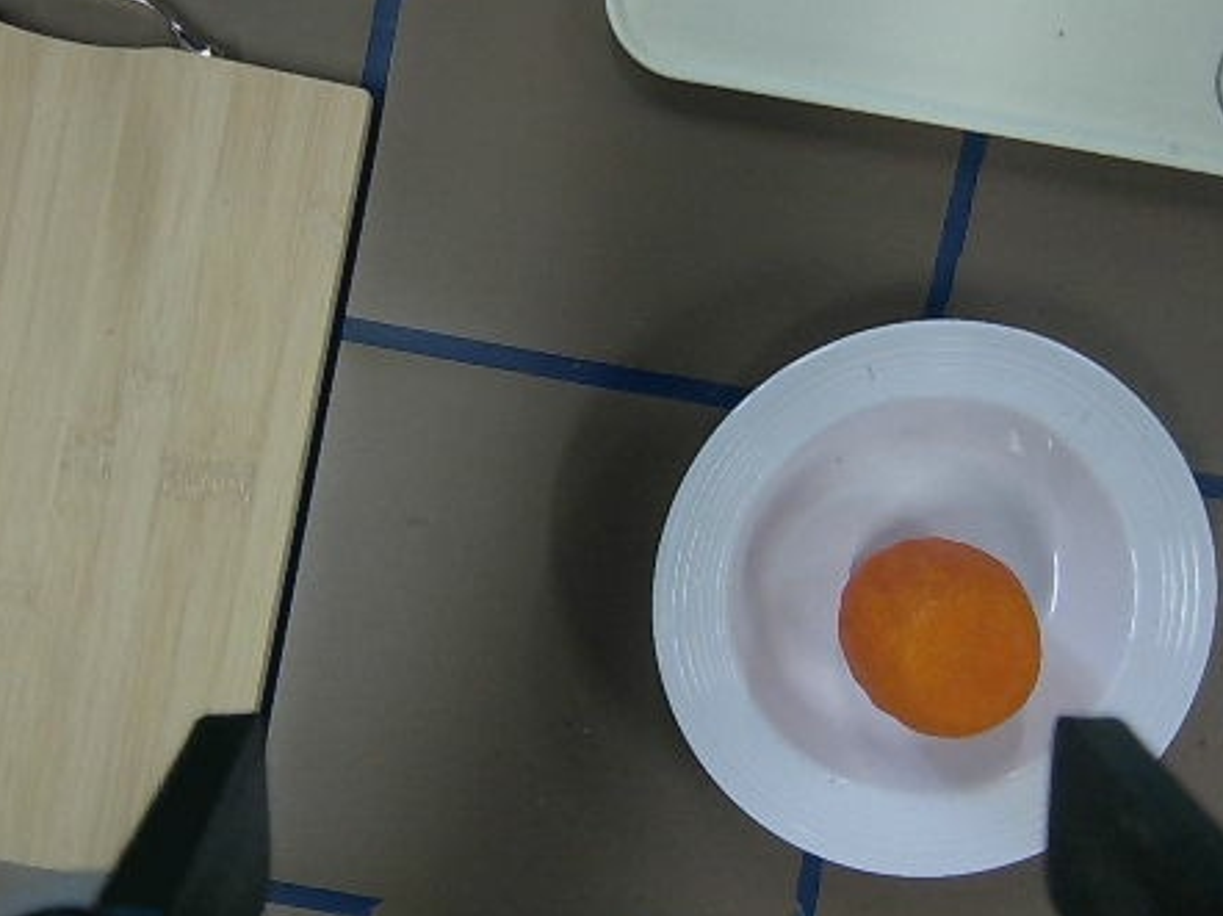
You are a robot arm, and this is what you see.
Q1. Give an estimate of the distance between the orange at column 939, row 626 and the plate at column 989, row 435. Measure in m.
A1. 0.089

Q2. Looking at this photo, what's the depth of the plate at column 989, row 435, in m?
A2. 0.511

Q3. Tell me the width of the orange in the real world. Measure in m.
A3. 0.071

